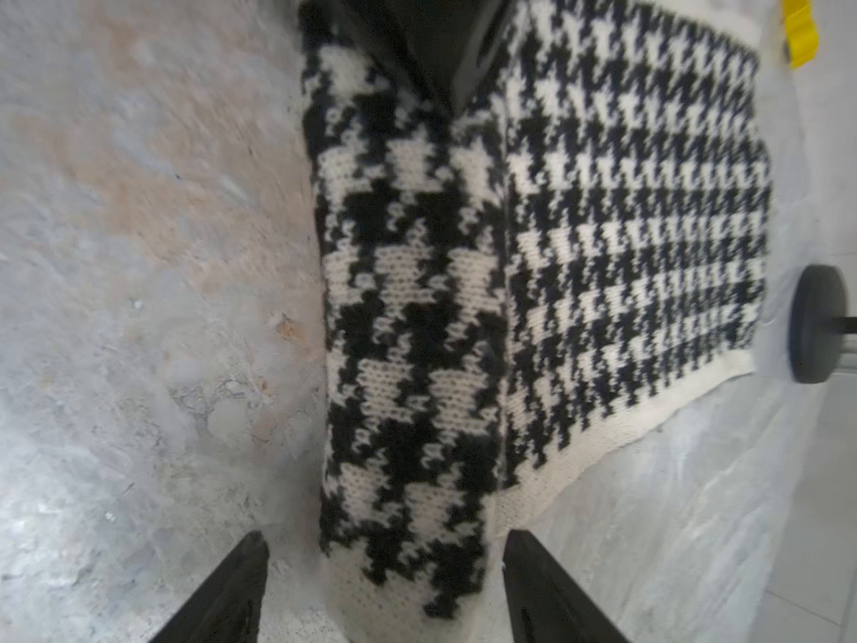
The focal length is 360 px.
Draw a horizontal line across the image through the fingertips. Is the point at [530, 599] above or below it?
below
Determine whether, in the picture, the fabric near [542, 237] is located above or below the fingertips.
above
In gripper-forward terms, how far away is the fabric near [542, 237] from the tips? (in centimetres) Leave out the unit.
10.0
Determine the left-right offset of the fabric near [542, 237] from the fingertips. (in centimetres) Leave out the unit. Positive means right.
+6.7
